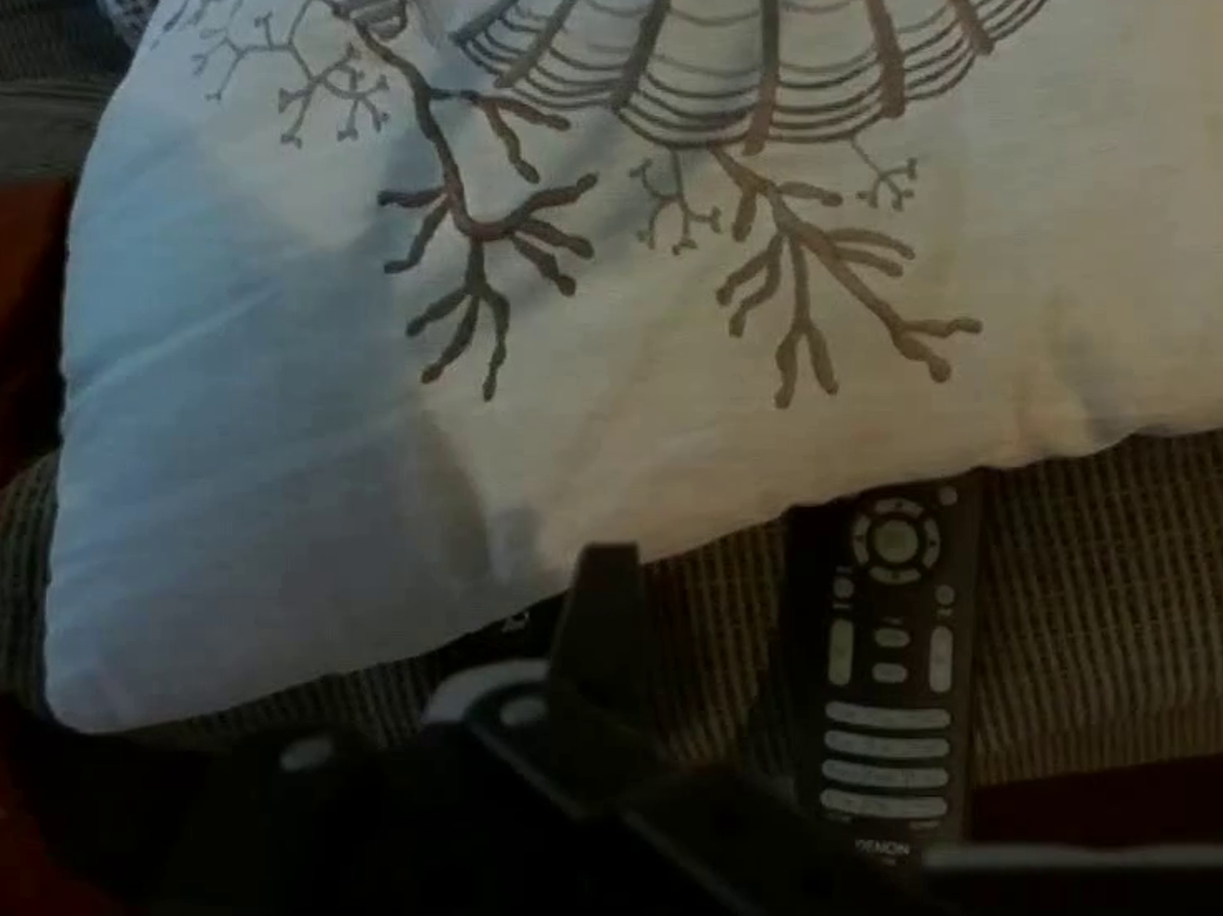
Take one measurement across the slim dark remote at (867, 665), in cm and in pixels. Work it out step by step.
Real size ~ 5.4 cm
Opposite edges: (784, 661), (971, 670)
Apparent size = sqrt((971 - 784)**2 + (670 - 661)**2) = 187 px
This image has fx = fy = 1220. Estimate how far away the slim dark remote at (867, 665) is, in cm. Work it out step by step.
Distance = focal length * real size / apparent size = 1220 * 5.4 / 187 = 35.2 cm
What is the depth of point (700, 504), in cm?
30.6
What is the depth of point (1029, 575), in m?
0.366
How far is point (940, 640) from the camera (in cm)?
35.1
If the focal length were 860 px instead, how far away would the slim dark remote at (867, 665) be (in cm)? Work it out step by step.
Distance = focal length * real size / apparent size = 860 * 5.4 / 187 = 24.8 cm
